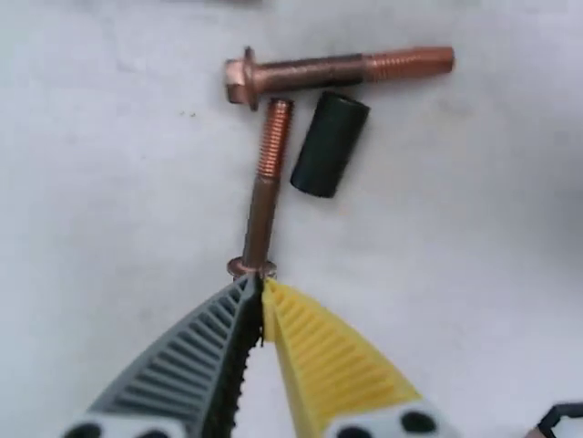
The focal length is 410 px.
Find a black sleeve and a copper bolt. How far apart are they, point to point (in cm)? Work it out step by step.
Black sleeve: pixel (331, 143), depth ≈ 16.1 cm
Copper bolt: pixel (261, 186), depth ≈ 17.3 cm
Difference in the image plane ≈ 3.2 cm
Depth difference = 17.3 − 16.1 = 1.2 cm
Straight-line distance = √(difference in the image plane² + depth difference²) = √(3.2² + 1.2²) = 3.4 cm
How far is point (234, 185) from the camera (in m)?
0.179
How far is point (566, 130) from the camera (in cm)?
15.6
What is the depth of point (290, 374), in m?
0.103
